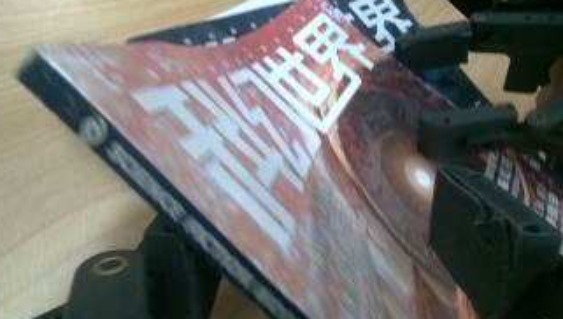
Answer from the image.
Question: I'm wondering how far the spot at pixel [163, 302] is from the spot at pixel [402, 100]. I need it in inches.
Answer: 6.2 in

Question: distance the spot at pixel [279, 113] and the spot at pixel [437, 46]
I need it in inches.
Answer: 4.3 in

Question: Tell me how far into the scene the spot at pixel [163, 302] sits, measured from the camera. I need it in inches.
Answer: 3.0 in

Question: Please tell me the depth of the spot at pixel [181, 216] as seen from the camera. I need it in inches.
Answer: 3.3 in

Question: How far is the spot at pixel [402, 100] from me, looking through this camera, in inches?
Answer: 7.6 in

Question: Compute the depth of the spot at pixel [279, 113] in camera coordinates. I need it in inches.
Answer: 5.8 in

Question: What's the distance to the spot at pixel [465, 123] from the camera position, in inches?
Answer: 6.3 in

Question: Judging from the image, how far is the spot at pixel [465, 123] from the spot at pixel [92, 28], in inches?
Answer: 6.9 in

